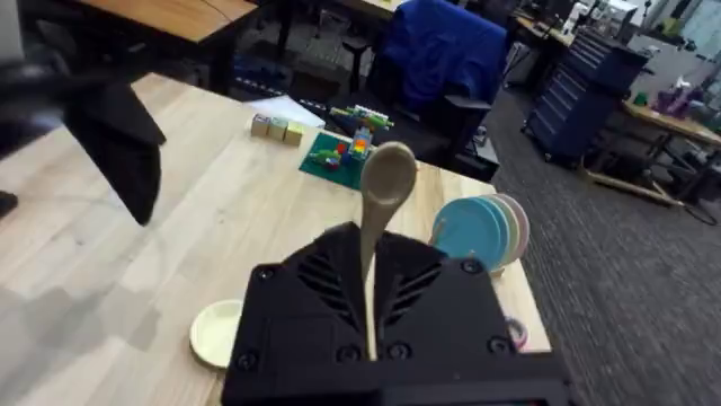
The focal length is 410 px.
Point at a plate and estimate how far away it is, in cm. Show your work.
Position in the image: (214, 328)
Edge pixels: (206, 362), (220, 301)
Apparent size = sqrt((220 - 206)^2 + (362 - 301)^2) = 63 px
Real size: about 6.7 cm
Depth = focal length * real size / apparent size = 410 * 6.7 / 63 = 43.6 cm
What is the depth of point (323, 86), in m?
2.253
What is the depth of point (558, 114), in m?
3.543
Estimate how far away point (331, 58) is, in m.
3.873
